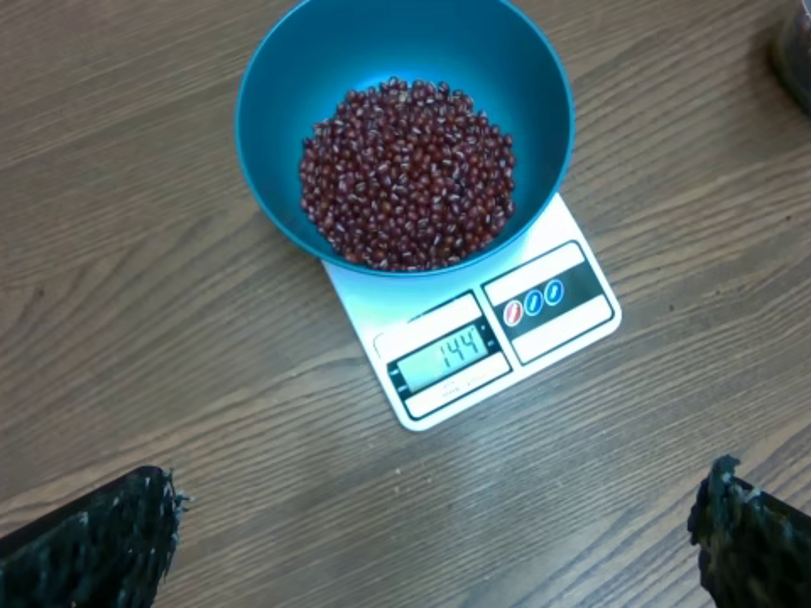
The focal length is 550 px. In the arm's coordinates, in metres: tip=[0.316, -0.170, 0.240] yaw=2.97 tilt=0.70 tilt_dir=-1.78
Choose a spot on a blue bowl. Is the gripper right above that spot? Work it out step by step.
Blue bowl: at (345, 43)
Going straight down, the gripper lands at: (429, 459)
Offset right in the image ≈ -0.051 m
Offset up in the image ≈ 0.233 m
Image right, in the arm's axes = (cos(yaw), sin(yaw)) = (cos(2.97), sin(2.97)) = (-0.985, 0.171)
Image up, in the arm's axes = (-sin(yaw), cos(yaw)) = (-0.171, -0.985)
Move = offset right × image right + offset up × image up = -0.051 × (-0.985, 0.171) + 0.233 × (-0.171, -0.985) = (0.010, -0.238) m
New position = tip + move = (0.316, -0.170) + (0.010, -0.238) = (0.326, -0.408) m
Length of the move = √(0.010² + (-0.238)²) = 0.238 m
Lined up (within 0.02 m)? 0.238 ≥ 0.02, so no
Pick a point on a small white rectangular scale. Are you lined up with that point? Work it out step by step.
Small white rectangular scale: at (468, 328)
Going straight down, the gripper lands at: (429, 459)
Offset right in the image ≈ 0.022 m
Offset up in the image ≈ 0.077 m
Image right, in the arm's axes = (cos(yaw), sin(yaw)) = (cos(2.97), sin(2.97)) = (-0.985, 0.171)
Image up, in the arm's axes = (-sin(yaw), cos(yaw)) = (-0.171, -0.985)
Move = offset right × image right + offset up × image up = 0.022 × (-0.985, 0.171) + 0.077 × (-0.171, -0.985) = (-0.035, -0.072) m
New position = tip + move = (0.316, -0.170) + (-0.035, -0.072) = (0.281, -0.242) m
Length of the move = √((-0.035)² + (-0.072)²) = 0.080 m
Lined up (within 0.02 m)? 0.080 ≥ 0.02, so no
